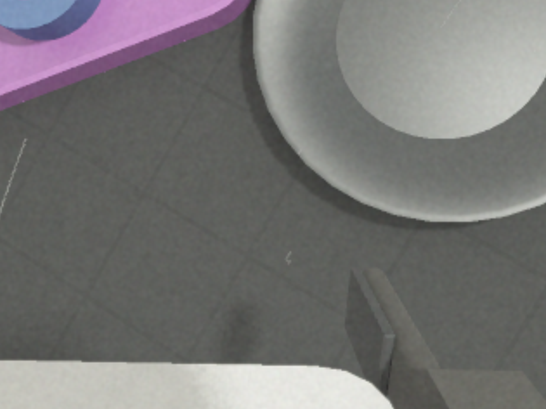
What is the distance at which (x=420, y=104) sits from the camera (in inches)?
10.14

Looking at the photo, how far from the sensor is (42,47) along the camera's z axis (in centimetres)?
27.3

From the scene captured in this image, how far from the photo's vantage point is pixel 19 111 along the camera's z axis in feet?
0.908

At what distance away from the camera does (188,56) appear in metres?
0.270

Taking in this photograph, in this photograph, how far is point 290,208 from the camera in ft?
0.870

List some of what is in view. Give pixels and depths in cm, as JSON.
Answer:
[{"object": "plate", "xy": [461, 26], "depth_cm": 25.7}]

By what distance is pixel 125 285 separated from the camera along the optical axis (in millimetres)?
271

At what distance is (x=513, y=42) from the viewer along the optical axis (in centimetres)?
25.5
